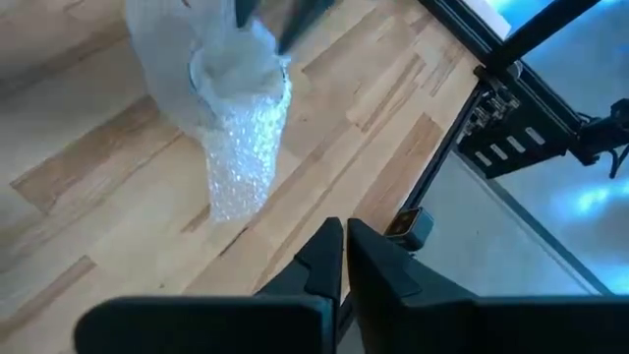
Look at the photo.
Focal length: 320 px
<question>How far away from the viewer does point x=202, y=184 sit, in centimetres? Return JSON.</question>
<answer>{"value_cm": 34.2}</answer>
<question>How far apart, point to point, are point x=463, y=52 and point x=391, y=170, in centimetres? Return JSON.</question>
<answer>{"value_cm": 32.5}</answer>
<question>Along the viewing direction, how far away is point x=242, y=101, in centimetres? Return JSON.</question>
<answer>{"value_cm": 26.5}</answer>
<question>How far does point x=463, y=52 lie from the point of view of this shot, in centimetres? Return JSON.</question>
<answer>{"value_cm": 59.9}</answer>
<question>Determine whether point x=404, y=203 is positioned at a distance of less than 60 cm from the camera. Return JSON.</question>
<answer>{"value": true}</answer>
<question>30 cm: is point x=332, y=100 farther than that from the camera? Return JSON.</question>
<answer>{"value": true}</answer>
